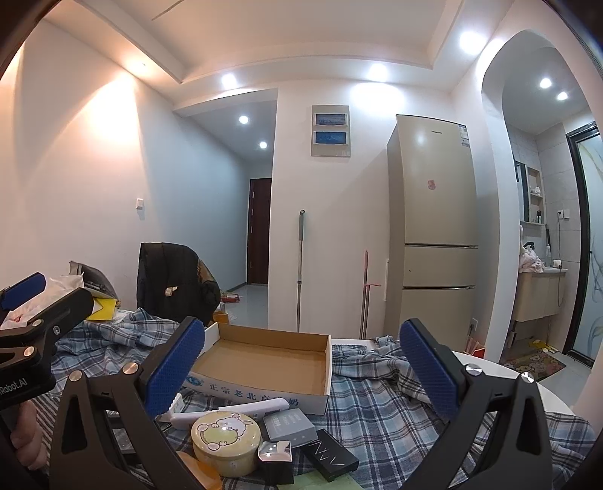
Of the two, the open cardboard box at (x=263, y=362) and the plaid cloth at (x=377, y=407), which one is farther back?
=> The open cardboard box.
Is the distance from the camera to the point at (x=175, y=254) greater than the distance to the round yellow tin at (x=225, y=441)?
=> Yes.
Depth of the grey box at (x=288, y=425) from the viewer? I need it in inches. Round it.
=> About 8 in.
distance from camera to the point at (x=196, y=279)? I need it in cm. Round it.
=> About 150 cm.
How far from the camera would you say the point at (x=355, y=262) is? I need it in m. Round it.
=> About 1.74 m.
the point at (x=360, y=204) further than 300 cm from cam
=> No.
